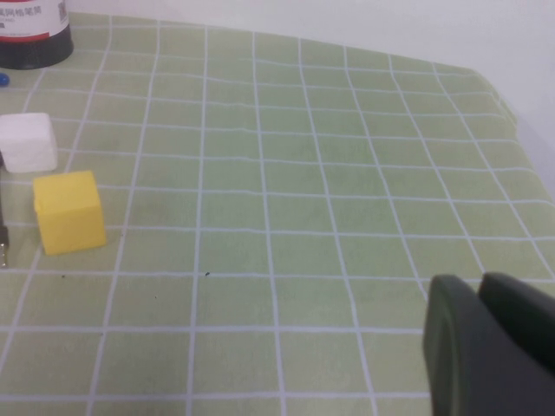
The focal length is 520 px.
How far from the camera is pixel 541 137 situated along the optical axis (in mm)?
674

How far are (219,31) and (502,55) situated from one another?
322mm

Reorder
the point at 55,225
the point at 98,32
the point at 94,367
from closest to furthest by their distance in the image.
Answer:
1. the point at 94,367
2. the point at 55,225
3. the point at 98,32

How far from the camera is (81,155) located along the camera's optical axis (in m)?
0.401

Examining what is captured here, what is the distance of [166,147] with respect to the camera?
16.65 inches

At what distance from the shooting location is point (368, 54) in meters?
0.600

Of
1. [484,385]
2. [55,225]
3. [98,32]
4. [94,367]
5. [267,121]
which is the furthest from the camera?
[98,32]

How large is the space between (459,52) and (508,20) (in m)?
0.058

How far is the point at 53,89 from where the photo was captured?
1.519ft

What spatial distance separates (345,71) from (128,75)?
0.740 ft

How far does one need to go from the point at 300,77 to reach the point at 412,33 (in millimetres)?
144

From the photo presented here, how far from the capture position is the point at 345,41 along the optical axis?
587mm

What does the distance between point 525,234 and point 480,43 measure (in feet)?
0.922

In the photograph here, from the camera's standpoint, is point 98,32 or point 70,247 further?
point 98,32

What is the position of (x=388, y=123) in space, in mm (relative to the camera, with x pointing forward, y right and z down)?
(496, 112, -86)

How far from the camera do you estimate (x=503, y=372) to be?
76 millimetres

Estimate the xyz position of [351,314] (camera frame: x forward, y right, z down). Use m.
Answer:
(0.323, 0.050, 0.062)

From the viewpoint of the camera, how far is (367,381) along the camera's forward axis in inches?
11.41

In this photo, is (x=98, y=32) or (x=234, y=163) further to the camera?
(x=98, y=32)

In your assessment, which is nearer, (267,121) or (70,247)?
(70,247)

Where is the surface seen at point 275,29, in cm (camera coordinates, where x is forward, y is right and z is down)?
(58.3, 0.6, -20.5)

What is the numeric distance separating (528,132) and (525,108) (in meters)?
0.036

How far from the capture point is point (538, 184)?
1.497 feet
